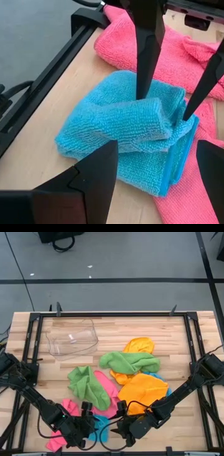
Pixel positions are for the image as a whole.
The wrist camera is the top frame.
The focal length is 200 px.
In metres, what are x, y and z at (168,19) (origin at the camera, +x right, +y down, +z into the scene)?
(0.106, -0.175, 0.368)

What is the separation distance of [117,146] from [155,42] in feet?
0.301

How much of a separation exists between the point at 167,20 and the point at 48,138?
301 mm

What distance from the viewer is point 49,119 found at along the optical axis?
0.212m

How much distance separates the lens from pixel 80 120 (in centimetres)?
16.1

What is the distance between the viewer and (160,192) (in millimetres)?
160

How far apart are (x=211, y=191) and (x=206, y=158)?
1.4cm

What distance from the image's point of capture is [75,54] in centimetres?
27.4

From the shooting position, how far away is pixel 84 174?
0.069 metres

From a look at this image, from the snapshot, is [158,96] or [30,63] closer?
[158,96]

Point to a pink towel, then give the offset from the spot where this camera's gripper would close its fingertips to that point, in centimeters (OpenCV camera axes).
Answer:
(183, 53), offset (7.7, -10.4, 17.5)

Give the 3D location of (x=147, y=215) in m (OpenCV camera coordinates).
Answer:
(0.030, 0.088, 0.168)

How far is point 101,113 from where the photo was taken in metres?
0.155

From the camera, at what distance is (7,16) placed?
1.520 metres

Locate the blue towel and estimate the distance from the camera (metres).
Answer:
[130, 134], 0.142 metres

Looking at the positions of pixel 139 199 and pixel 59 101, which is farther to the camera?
pixel 59 101

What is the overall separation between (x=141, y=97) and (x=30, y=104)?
0.119m

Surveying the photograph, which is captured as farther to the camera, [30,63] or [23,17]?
[23,17]

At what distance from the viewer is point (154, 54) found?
0.509 ft
